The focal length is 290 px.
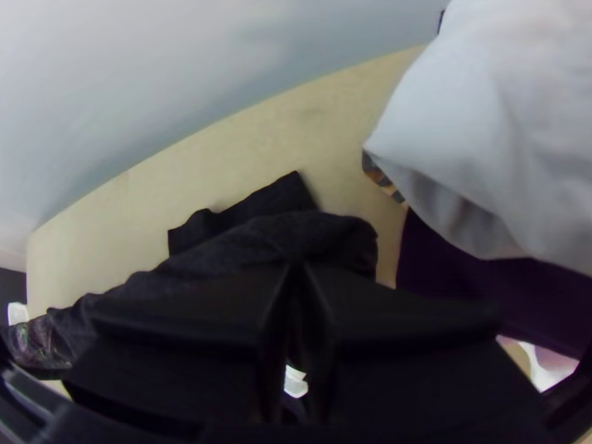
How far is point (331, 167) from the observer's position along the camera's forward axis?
253 millimetres

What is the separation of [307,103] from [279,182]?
0.294ft

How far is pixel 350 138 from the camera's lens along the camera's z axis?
0.824 feet

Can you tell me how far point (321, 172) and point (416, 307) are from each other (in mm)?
216

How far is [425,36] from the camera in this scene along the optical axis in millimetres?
282

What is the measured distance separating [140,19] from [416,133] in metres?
0.29

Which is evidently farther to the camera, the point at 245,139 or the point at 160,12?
the point at 245,139

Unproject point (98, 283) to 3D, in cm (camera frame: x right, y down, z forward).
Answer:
(-30.6, 10.6, 35.9)

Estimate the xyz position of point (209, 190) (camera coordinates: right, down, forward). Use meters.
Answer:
(-0.095, -0.033, 0.302)

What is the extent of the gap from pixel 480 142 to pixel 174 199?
32.5cm

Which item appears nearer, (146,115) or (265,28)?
(265,28)

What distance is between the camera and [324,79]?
0.27m

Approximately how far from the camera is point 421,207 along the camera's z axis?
10.2cm

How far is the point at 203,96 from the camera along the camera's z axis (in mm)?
329

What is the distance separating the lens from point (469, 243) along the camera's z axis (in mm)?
95

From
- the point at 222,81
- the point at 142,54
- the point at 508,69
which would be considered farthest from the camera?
the point at 222,81

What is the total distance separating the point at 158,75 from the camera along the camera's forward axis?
0.28 meters

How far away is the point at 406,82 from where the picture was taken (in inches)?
3.00

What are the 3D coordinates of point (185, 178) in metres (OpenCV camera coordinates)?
(-0.133, -0.050, 0.321)

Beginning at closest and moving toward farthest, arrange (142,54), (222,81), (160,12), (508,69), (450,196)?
1. (508,69)
2. (450,196)
3. (160,12)
4. (142,54)
5. (222,81)

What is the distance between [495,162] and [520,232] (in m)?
0.02

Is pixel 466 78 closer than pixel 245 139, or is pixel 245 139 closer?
pixel 466 78

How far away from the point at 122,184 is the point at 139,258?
5.15 inches
